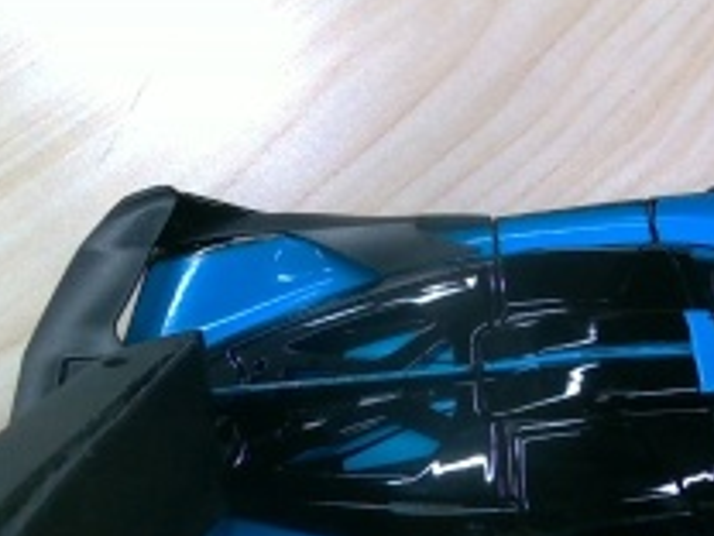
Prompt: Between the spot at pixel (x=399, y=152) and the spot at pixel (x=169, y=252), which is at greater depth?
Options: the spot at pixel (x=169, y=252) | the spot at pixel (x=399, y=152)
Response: the spot at pixel (x=399, y=152)

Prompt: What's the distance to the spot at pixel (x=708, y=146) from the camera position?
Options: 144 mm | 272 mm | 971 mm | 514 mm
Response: 144 mm

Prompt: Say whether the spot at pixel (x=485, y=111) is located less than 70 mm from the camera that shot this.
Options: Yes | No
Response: No

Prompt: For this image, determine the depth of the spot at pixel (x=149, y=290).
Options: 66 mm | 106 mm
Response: 106 mm

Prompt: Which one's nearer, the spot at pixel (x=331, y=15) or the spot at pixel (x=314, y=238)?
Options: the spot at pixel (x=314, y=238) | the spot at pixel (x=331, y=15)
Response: the spot at pixel (x=314, y=238)

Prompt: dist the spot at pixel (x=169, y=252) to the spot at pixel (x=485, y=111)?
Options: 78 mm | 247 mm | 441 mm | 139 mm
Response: 78 mm

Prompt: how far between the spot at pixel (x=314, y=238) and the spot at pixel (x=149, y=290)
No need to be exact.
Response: 23 mm

